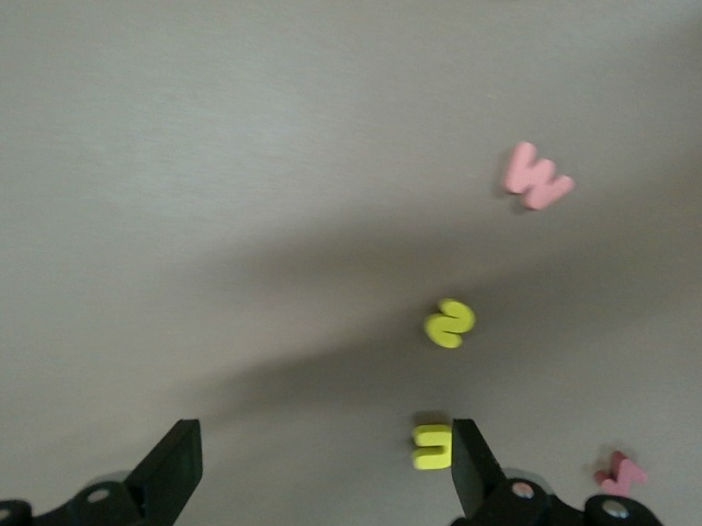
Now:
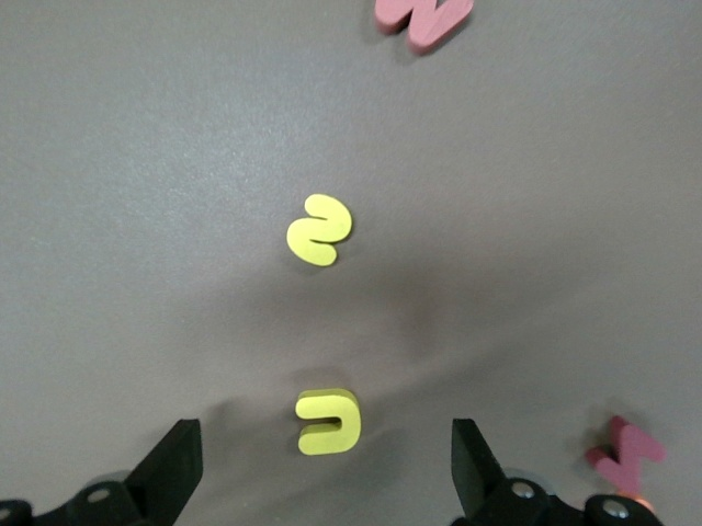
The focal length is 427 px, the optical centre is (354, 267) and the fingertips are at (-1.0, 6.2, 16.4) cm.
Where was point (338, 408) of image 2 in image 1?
[443, 440]
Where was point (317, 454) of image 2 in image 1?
[426, 469]
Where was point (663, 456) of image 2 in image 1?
[647, 479]
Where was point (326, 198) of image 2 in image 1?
[459, 305]
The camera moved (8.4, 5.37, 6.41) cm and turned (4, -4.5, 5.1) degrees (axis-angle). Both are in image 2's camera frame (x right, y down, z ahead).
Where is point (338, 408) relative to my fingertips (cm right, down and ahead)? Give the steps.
Same point in image 1: (443, 440)
Lens distortion: small
With the camera's turn undone = (443, 440) rotated by (-4, 4.5, -5.1) degrees = (499, 469)
Disparity in x = 499 - 338 = 161 px
Pixels from centre = 499 - 354 = 145 px
Depth = (focal length * move right - pixels from centre * move ahead) / disparity = (427 * 8.4 - 145 * 6.41) / 161 = (3586.8 - 929.45) / 161 = 2657.35 / 161 = 16.5 cm
Right of the camera = (x - centre x) * depth / focal length = (338 - 354) * 16.5 / 427 = -0.6 cm
Down from the camera = (y - centre y) * depth / focal length = (408 - 267) * 16.5 / 427 = 5.4 cm
From the fingertips = (right, down, depth) - fingertips = (-0.6, 5.4, 16.5) - (-1.0, 6.2, 16.4) = (0.4, -0.8, 0.1) cm
Is that point where the fingertips would close? yes
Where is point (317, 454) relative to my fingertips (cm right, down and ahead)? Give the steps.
Same point in image 1: (426, 469)
Lens distortion: small
With the camera's turn undone = (426, 469) rotated by (-4, 4.5, -5.1) degrees = (485, 502)
Disparity in x = 485 - 317 = 168 px
Pixels from centre = 485 - 354 = 131 px
Depth = (focal length * move right - pixels from centre * move ahead) / disparity = (427 * 8.4 - 131 * 6.41) / 168 = (3586.8 - 839.71) / 168 = 2747.09 / 168 = 16.4 cm
Right of the camera = (x - centre x) * depth / focal length = (317 - 354) * 16.4 / 427 = -1.4 cm
Down from the camera = (y - centre y) * depth / focal length = (454 - 267) * 16.4 / 427 = 7.2 cm
From the fingertips = (right, down, depth) - fingertips = (-1.4, 7.2, 16.4) - (-1.0, 6.2, 16.4) = (-0.4, 1.0, 0.0) cm
Is that point where the fingertips would close? yes
